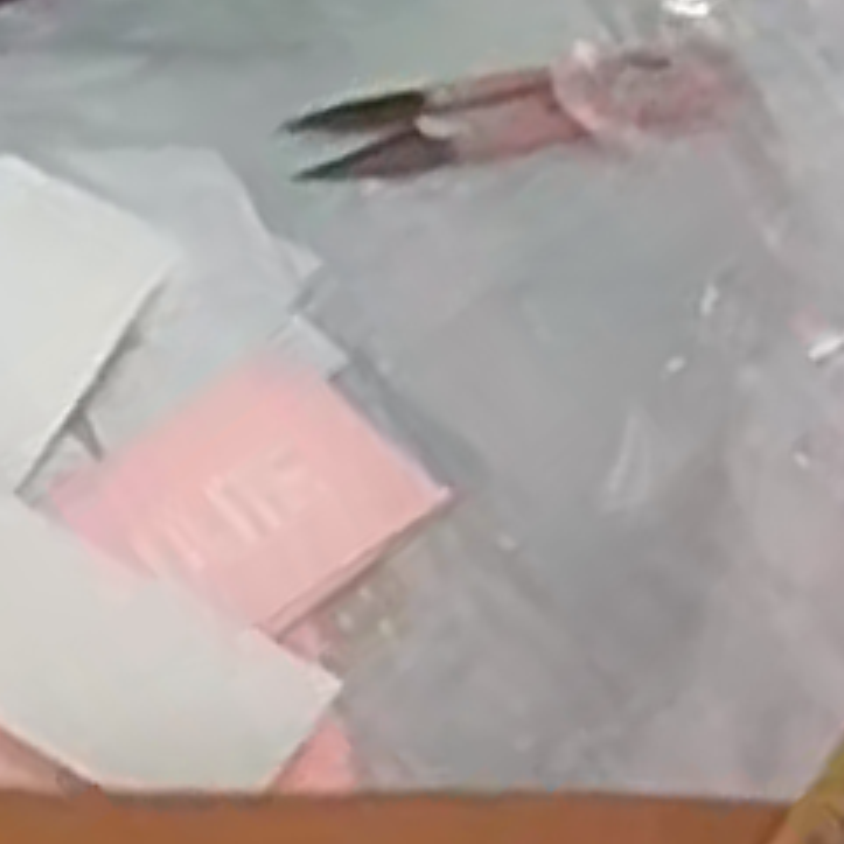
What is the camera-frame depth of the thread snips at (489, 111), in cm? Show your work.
Opposite edges: (311, 151), (736, 76)
Real size parallel to the image plane ~ 9.7 cm
Size in the image = sqrt((736 - 311)**2 + (151 - 76)**2) = 432 px
Focal length ~ 2490 px
Depth = focal length * real size / size in the image = 2490 * 9.7 / 432 = 55.9 cm
